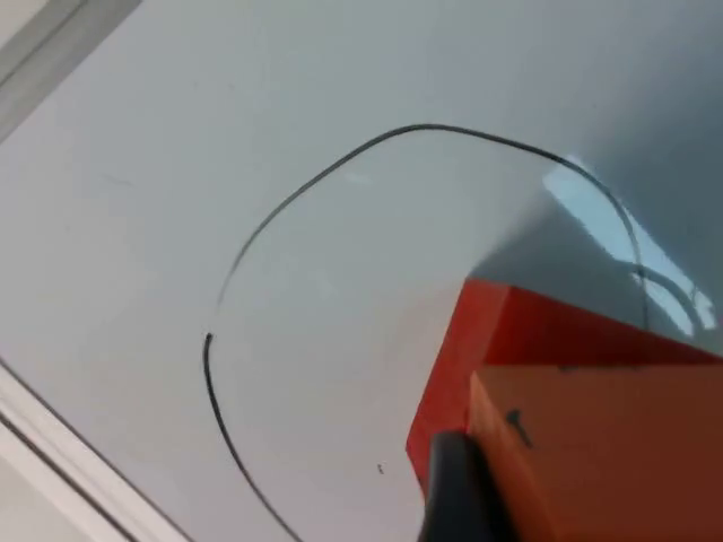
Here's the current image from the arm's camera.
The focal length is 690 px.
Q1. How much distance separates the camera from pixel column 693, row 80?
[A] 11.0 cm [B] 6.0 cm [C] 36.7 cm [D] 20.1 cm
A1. [D]

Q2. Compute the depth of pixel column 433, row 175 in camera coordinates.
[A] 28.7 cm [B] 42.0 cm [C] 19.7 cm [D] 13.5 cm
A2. [C]

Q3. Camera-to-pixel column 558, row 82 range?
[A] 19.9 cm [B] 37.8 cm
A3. [A]

